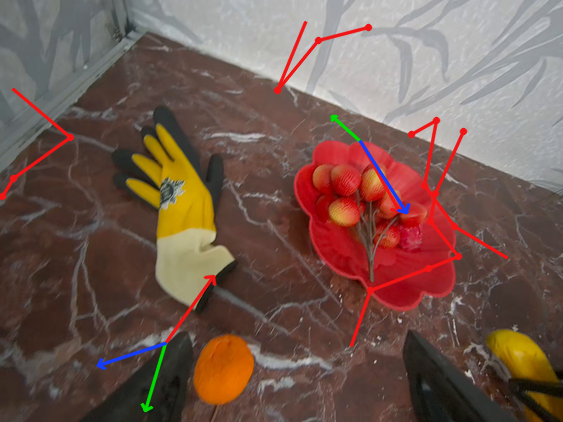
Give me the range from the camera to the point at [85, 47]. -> 44.4 centimeters.
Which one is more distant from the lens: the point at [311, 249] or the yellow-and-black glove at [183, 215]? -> The point at [311, 249].
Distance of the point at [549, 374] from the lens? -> 25.8 centimeters.
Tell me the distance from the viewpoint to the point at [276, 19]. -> 45.5 centimeters.
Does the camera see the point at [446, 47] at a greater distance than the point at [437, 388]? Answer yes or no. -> Yes.
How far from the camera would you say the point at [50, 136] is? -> 30.8 centimeters.
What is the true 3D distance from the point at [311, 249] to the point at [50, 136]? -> 34.9 centimeters.
